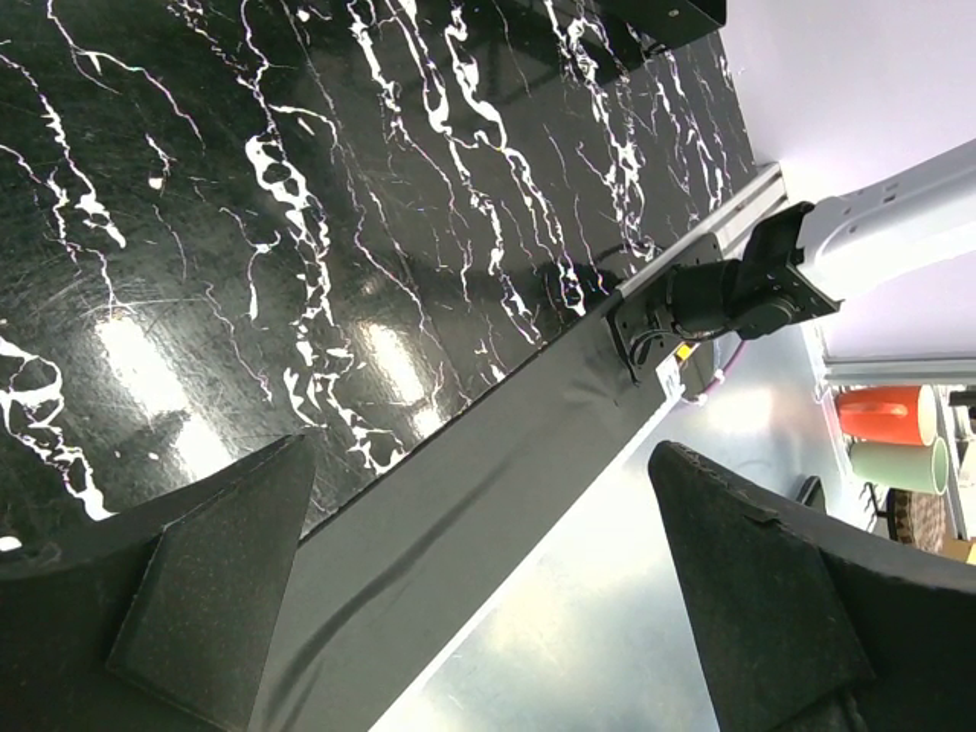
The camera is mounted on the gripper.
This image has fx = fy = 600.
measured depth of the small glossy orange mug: 768 mm
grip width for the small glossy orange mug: 73 mm
